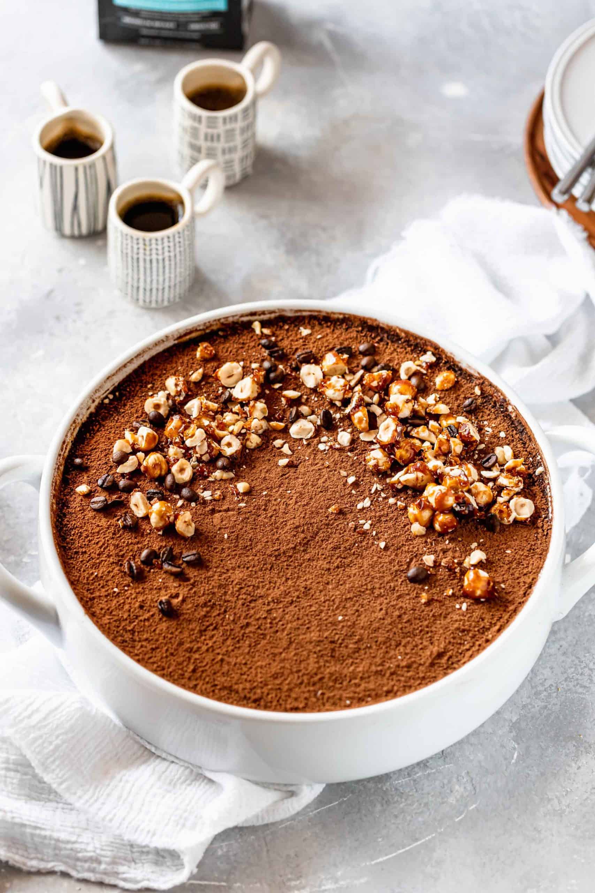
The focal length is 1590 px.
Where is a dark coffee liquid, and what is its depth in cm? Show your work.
Location: (152, 214)
Endpoints: (120, 216), (183, 210)
Size in the image = sqrt((183 - 120)^2 + (216 - 210)^2) = 63 px
Actual size ≈ 4.1 cm
Depth = focal length * actual size / size in the image = 1590 * 4.1 / 63 = 103.5 cm
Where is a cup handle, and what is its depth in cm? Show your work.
Location: (211, 185)
Endpoints: (205, 158), (205, 214)
Size in the image = 214 - 158 = 56 px
Actual size ≈ 3.7 cm
Depth = focal length * actual size / size in the image = 1590 * 3.7 / 56 = 105.1 cm
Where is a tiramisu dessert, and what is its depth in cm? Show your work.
Location: (304, 513)
Endpoints: (54, 517), (547, 510)
Size in the image = sqrt((547 - 54)^2 + (517 - 510)^2) = 493 px
Actual size ≈ 26.4 cm
Depth = focal length * actual size / size in the image = 1590 * 26.4 / 493 = 85.1 cm
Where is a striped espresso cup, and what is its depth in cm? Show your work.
Location: (74, 175)
Endpoints: (56, 84), (81, 234)
Size in the image = sqrt((81 - 56)^2 + (234 - 84)^2) = 152 px
Actual size ≈ 10.2 cm
Depth = focal length * actual size / size in the image = 1590 * 10.2 / 152 = 106.7 cm
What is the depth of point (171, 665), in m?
0.80
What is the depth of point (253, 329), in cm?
92.9
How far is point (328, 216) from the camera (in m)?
1.11
